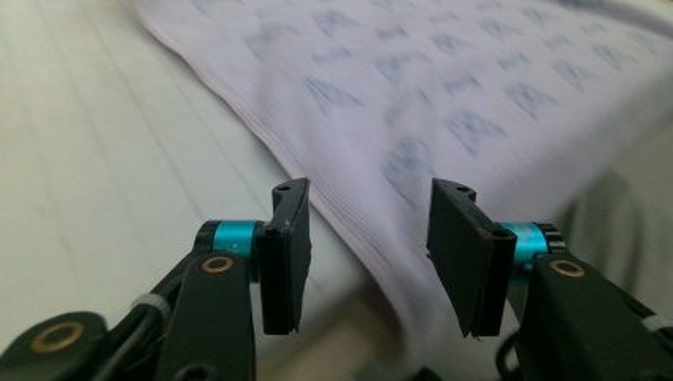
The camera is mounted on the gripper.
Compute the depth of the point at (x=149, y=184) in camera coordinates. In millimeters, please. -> 129
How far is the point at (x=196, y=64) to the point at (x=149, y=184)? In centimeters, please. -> 8.1
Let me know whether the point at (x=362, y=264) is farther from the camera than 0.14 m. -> No.
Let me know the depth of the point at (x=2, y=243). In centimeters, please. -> 10.8
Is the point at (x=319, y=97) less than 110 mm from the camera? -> No.
